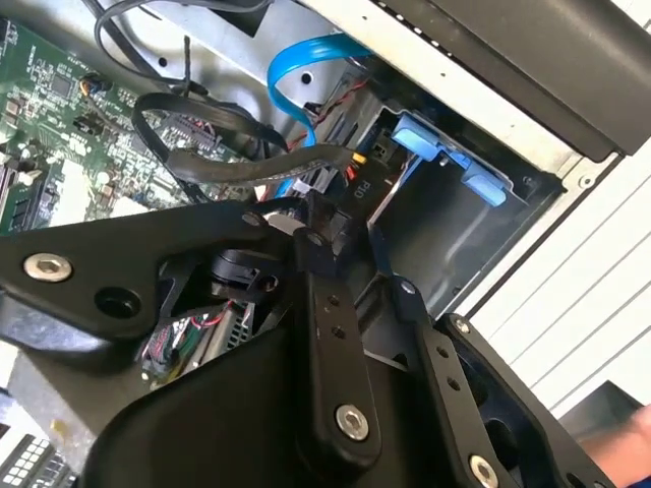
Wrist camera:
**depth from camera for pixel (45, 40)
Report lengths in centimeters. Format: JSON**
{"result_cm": 25.7}

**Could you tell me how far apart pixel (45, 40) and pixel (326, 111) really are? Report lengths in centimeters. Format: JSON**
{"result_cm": 20.4}

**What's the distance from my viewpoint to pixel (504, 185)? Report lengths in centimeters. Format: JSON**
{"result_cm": 14.8}

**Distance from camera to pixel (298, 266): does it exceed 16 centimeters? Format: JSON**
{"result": false}

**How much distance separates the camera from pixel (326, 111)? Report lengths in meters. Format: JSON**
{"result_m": 0.190}

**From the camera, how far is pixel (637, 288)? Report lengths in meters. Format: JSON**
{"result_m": 0.344}

